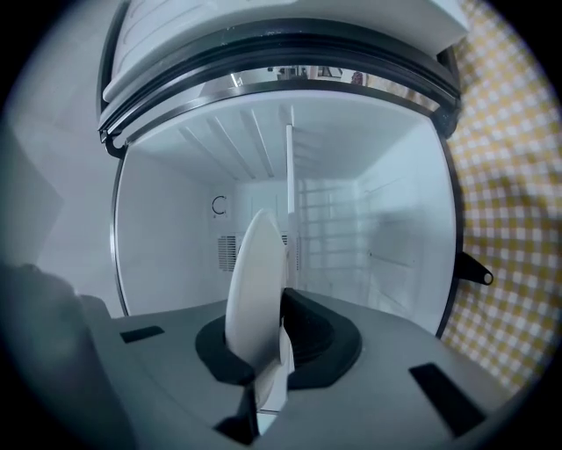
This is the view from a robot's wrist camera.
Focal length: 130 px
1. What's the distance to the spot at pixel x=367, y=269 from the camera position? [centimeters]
Maybe 25.5 centimeters.
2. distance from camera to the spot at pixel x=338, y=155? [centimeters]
The depth is 19.1 centimeters.
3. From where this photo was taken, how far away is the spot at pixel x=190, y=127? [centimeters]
It's roughly 11.6 centimeters from the lens.
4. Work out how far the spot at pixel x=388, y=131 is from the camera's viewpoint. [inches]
That's 4.7 inches.
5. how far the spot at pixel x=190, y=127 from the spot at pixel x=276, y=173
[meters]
My estimate is 0.176 meters.
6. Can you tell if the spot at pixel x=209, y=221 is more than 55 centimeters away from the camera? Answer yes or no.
no
